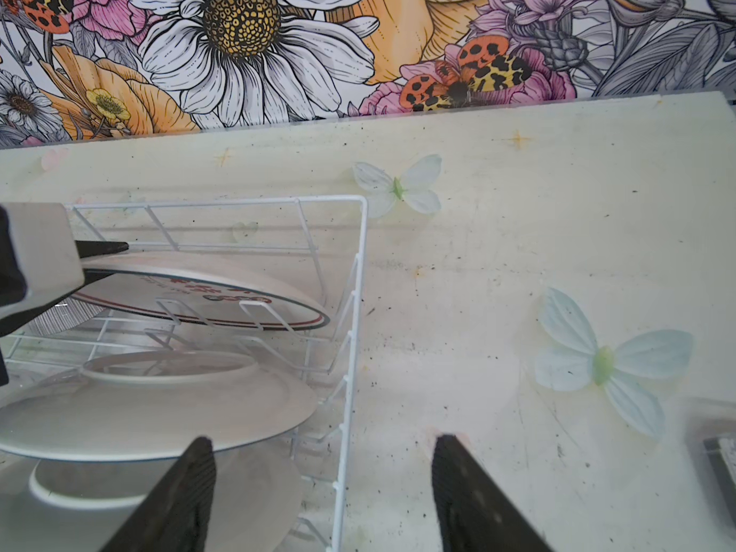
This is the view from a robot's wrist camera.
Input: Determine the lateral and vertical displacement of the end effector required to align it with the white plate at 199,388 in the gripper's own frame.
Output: 6.6 cm left, 6.5 cm down
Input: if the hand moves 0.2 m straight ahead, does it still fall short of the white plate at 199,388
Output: nope
